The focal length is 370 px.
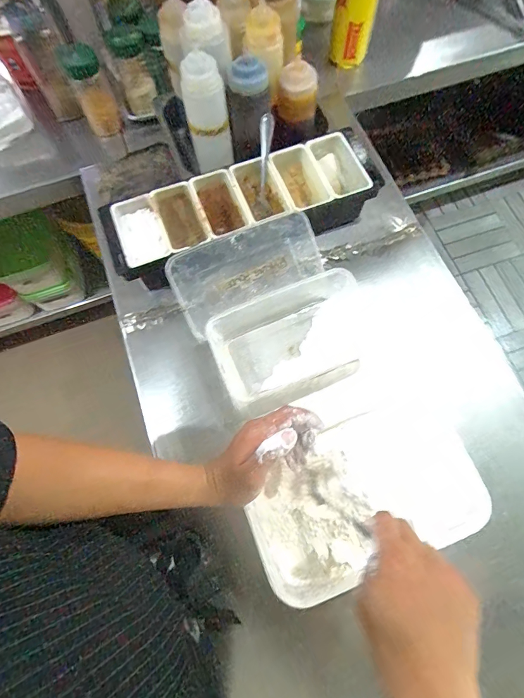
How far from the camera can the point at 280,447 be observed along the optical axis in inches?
14.89

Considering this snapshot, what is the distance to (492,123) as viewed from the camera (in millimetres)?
1274

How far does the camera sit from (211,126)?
60.1cm

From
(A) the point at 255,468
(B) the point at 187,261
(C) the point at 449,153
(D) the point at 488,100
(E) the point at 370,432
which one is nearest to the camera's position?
(A) the point at 255,468

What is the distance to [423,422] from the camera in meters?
0.51

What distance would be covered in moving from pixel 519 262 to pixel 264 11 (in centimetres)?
144.5

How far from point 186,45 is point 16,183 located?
1.869 ft

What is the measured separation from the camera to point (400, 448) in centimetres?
48.8

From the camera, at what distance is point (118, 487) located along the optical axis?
36.4cm

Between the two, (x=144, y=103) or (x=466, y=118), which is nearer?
(x=144, y=103)

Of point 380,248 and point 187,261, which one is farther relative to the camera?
point 380,248

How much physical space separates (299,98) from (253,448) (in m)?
0.60

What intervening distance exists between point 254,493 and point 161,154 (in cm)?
64.7

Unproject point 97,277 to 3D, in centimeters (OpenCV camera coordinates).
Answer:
(-54.3, -23.4, 120.5)

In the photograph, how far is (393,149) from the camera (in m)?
1.34

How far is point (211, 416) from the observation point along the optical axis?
1.976ft

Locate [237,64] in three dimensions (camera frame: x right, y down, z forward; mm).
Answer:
(-38, -450, 578)

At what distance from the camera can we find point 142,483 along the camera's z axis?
1.242 feet

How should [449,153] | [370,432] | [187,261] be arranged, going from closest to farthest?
[370,432]
[187,261]
[449,153]

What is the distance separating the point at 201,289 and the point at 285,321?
0.519 ft

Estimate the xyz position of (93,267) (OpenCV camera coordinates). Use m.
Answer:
(-0.531, -0.256, 1.153)

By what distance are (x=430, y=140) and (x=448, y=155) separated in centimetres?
9.6

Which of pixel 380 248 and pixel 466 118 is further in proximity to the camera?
pixel 466 118
